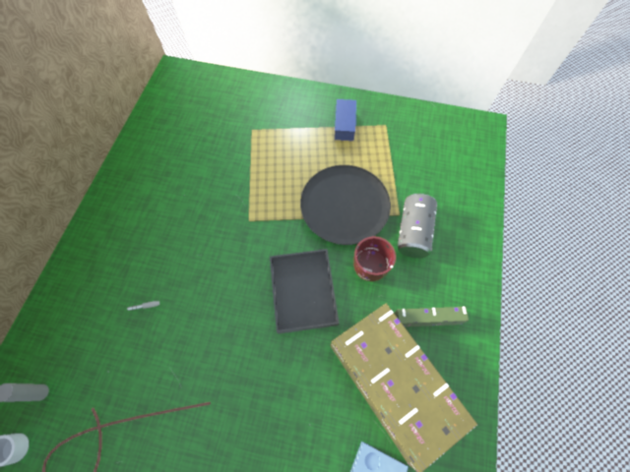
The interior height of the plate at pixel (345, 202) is 12 millimetres.
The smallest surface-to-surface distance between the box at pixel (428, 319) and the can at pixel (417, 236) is 107 millimetres.
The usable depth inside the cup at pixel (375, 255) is 57 millimetres.
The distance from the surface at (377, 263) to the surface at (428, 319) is 152 millimetres.
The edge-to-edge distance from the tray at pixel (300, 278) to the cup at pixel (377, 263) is 49 millimetres.
